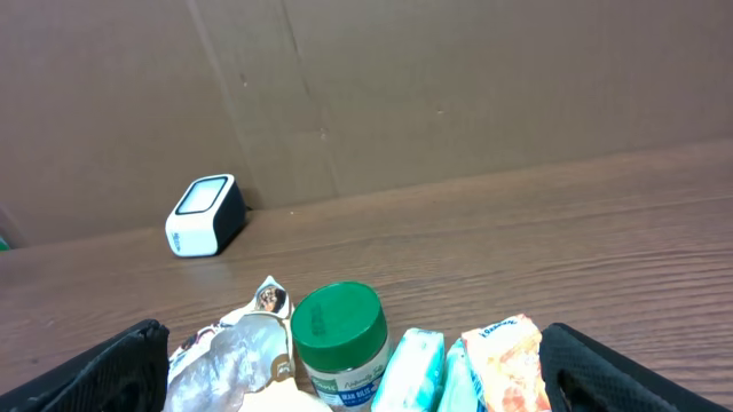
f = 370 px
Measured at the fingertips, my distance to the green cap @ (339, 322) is 0.165 meters.
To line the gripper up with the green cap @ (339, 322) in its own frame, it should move 0.017 meters to the left and 0.107 meters down.
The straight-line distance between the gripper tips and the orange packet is 0.190 meters.
